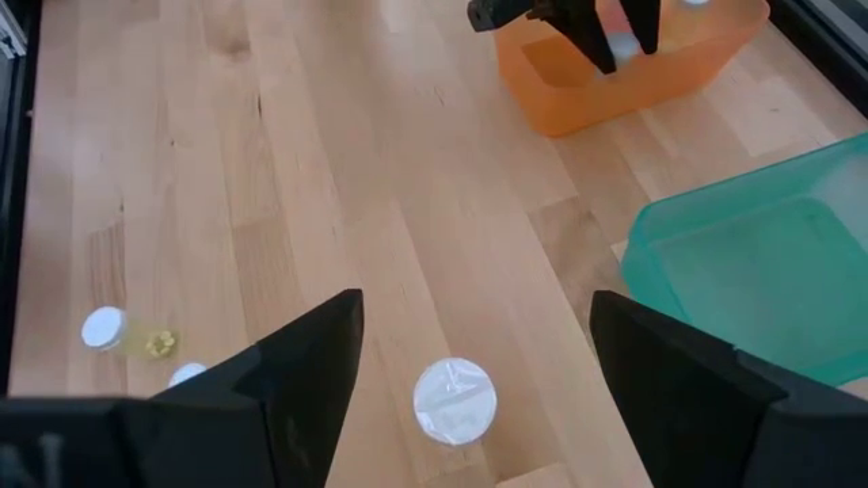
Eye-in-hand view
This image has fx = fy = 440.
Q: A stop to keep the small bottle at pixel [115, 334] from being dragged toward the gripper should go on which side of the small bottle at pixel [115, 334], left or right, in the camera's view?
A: right
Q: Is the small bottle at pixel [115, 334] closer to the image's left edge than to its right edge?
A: yes
